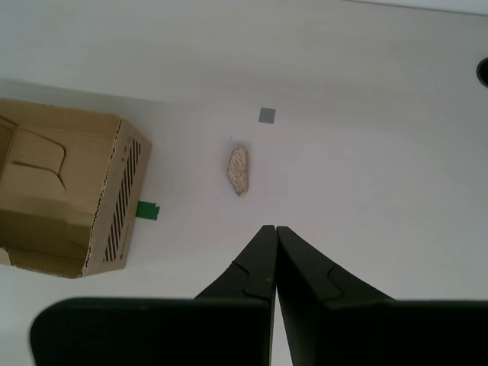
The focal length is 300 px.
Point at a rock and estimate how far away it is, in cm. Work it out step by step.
Location: (238, 171)
Opposite edges: (237, 194), (238, 146)
Size in pixels = √((238 - 237)² + (194 - 146)²) = 48 px
Real size ≈ 7.4 cm
Distance = focal length · real size / size in pixels = 300 · 7.4 / 48 = 46.2 cm
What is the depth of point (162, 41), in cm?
52.5
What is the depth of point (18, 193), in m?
0.463
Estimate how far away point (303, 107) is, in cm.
49.2
